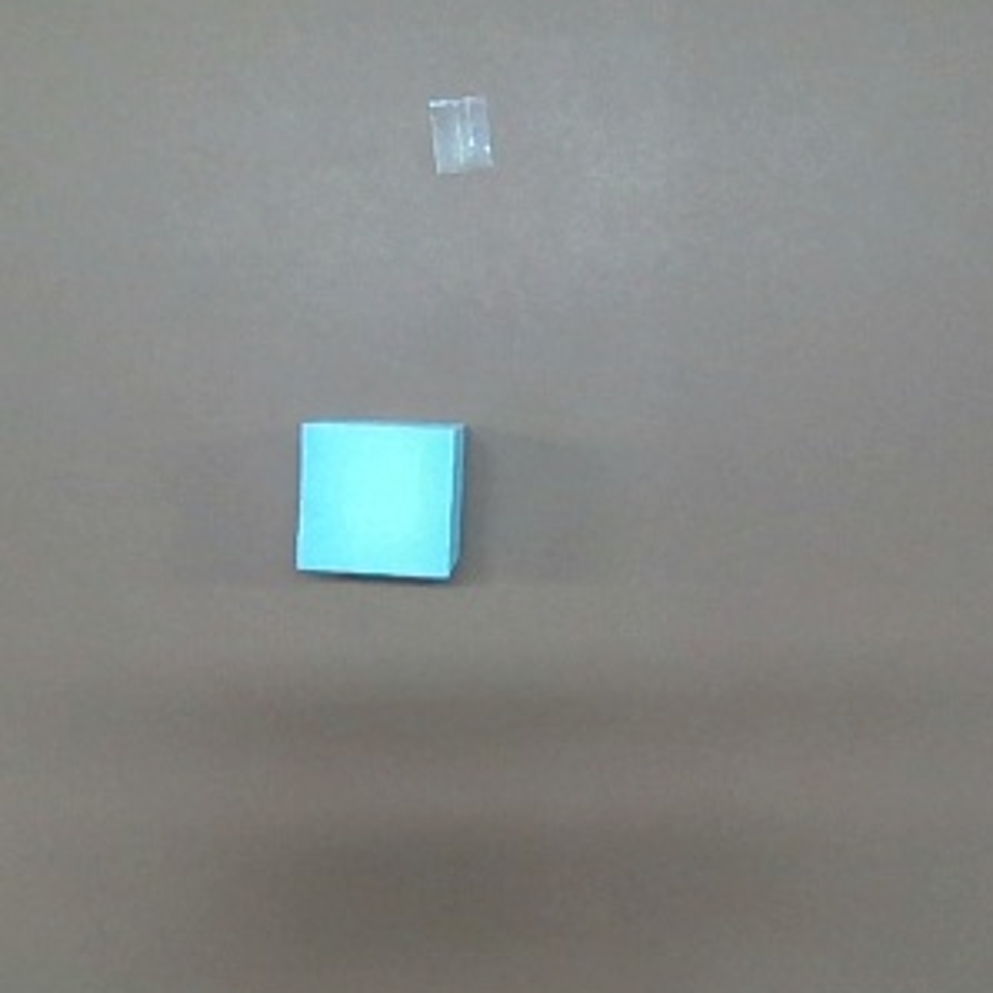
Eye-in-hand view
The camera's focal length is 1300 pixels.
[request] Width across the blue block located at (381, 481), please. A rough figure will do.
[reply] 6 centimetres.
